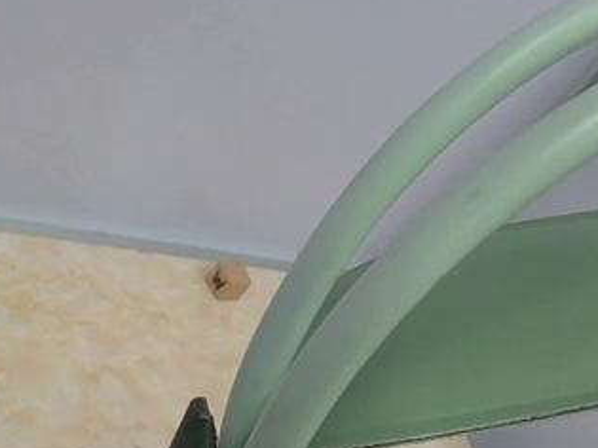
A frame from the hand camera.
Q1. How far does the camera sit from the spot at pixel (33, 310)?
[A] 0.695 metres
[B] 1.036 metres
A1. A

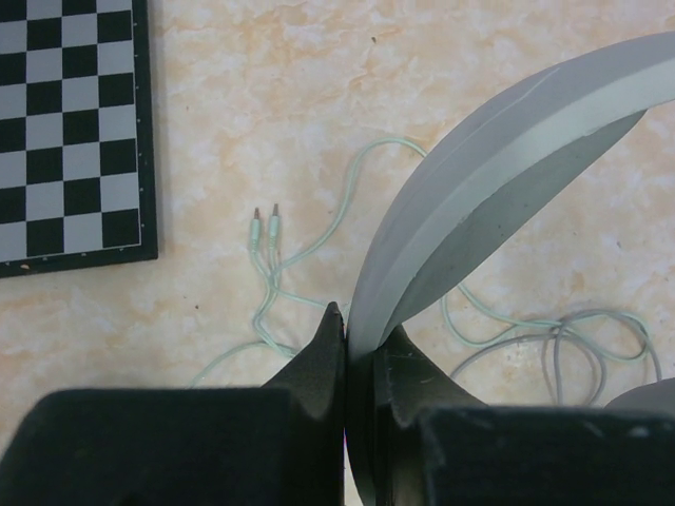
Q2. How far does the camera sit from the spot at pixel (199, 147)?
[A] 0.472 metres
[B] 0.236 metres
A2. A

